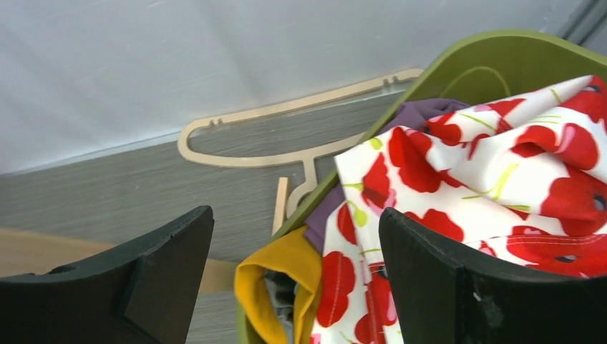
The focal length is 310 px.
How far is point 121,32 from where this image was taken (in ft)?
1.151

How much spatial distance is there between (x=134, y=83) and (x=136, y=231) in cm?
22.4

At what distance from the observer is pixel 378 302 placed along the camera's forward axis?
8.03 inches

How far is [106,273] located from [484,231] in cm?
23.4

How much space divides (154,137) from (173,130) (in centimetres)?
3.8

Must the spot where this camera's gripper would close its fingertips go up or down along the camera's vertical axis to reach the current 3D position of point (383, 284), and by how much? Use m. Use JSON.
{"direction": "down", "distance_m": 0.056}

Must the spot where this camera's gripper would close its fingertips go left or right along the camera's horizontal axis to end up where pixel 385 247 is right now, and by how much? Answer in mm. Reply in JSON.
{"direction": "right", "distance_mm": 42}

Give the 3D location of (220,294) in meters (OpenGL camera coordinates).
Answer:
(-0.109, -0.163, -0.423)

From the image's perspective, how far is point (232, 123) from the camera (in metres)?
0.516

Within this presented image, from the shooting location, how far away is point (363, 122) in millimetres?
466

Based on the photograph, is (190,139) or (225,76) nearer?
(225,76)

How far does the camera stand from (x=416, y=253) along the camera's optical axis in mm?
103

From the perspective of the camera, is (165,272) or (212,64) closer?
(165,272)

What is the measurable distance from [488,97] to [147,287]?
1.271ft

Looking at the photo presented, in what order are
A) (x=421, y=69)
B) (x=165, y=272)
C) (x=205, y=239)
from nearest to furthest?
(x=165, y=272)
(x=205, y=239)
(x=421, y=69)

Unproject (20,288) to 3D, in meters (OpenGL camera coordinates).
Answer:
(-0.043, -0.017, -0.048)

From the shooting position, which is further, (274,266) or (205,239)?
(274,266)

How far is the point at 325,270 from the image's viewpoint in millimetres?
240

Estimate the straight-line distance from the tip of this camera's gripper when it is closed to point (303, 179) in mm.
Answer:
302

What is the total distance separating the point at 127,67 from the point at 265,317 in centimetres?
35.6

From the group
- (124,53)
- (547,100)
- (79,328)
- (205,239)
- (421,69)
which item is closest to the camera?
(79,328)

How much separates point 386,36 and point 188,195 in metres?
0.370

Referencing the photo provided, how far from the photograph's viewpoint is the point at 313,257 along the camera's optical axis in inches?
9.58

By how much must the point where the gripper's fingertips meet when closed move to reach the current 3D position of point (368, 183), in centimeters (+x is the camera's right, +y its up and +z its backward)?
(5.7, 1.3, -9.3)

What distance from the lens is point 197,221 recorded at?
0.418 ft

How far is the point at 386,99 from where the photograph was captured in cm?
47.4

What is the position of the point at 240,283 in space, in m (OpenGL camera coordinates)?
(-0.044, -0.080, -0.230)
